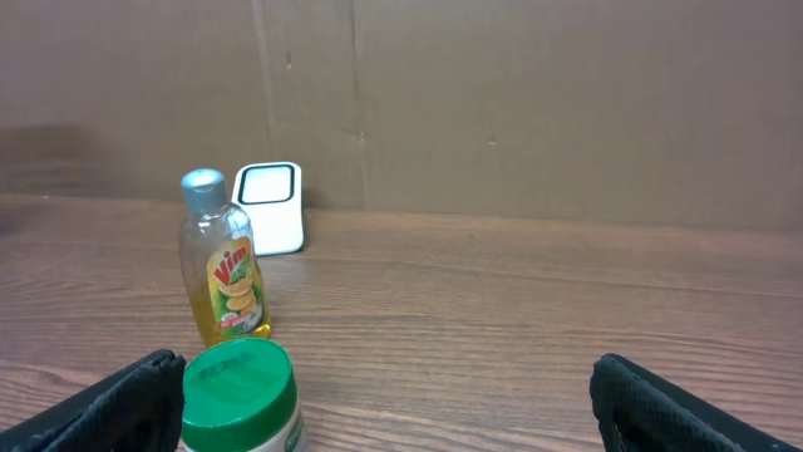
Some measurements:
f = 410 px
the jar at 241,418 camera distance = 8.2in
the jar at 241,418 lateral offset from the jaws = Left by 3.2in
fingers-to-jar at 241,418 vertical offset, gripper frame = Down by 4.2in
